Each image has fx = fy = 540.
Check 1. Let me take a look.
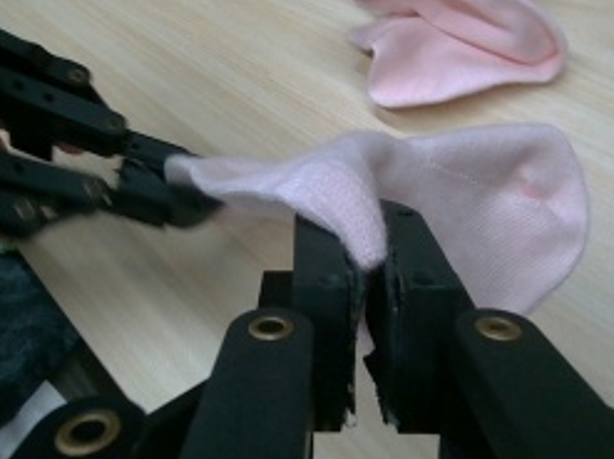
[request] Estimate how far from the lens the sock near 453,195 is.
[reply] 0.119 meters
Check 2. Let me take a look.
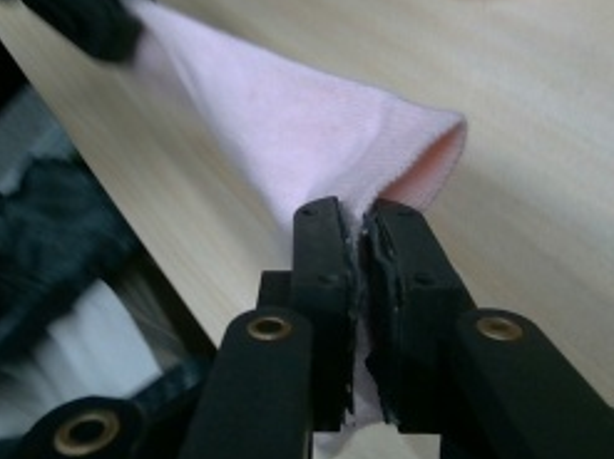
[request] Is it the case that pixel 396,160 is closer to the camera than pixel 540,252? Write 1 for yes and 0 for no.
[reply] 1
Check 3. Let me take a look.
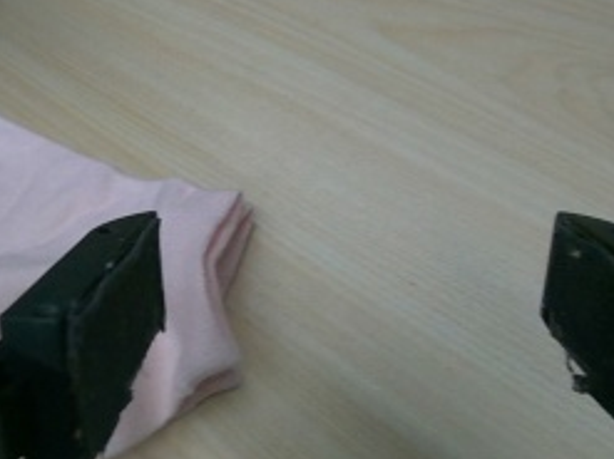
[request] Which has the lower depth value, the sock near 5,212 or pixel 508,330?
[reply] Pixel 508,330
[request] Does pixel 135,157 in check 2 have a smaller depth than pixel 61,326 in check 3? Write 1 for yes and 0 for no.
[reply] 0
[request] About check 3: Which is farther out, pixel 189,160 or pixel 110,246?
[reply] Pixel 189,160
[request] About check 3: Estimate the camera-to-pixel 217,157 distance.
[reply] 0.208 meters
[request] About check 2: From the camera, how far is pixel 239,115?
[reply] 0.135 meters
